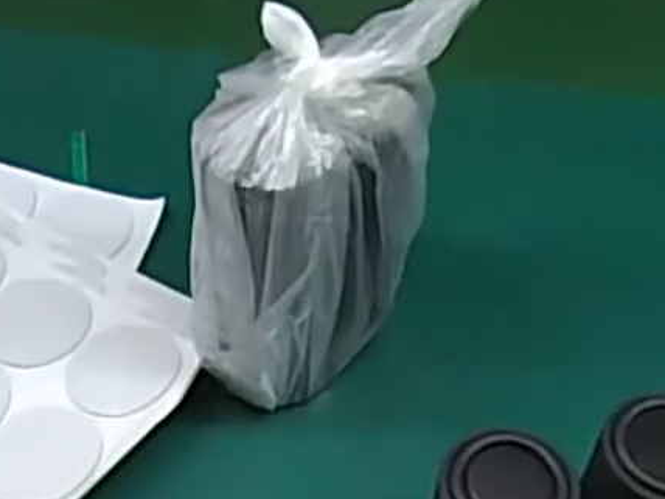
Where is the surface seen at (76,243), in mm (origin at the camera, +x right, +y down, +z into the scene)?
(-98, -2, 444)

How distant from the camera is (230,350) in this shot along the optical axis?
375mm

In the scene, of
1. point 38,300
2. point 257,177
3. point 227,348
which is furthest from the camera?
point 38,300

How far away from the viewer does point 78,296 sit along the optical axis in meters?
0.425

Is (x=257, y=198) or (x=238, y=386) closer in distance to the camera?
(x=257, y=198)

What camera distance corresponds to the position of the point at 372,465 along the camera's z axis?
0.397m

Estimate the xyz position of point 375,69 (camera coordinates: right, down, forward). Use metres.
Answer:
(0.012, -0.051, 0.330)

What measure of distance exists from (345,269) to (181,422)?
0.262ft

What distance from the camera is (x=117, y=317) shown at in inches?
16.42

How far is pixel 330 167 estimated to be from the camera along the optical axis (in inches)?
13.04

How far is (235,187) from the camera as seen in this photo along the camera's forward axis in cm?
32.9

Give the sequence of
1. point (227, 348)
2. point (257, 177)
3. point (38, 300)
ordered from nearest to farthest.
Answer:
point (257, 177) < point (227, 348) < point (38, 300)

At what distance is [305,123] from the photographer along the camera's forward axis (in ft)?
1.083

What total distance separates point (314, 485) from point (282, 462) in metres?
0.014

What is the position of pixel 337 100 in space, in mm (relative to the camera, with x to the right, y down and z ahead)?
(2, -42, 330)

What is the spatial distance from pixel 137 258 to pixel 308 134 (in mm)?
135

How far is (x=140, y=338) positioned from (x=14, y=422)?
0.052m

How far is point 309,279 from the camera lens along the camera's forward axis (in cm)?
34.7

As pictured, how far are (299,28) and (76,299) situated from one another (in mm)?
145

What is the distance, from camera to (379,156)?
343 mm

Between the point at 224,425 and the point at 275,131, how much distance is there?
11.3cm

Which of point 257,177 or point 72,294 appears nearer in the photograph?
point 257,177

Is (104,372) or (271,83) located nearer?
(271,83)
